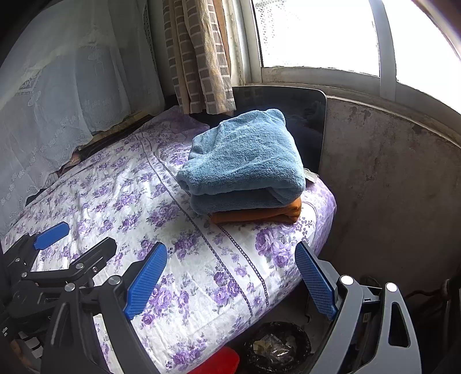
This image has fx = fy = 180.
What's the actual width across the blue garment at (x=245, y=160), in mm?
~183 millimetres
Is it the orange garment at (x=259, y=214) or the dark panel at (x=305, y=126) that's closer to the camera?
the orange garment
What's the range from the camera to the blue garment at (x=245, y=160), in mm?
~252 millimetres
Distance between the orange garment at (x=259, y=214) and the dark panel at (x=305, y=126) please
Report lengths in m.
~0.386 metres
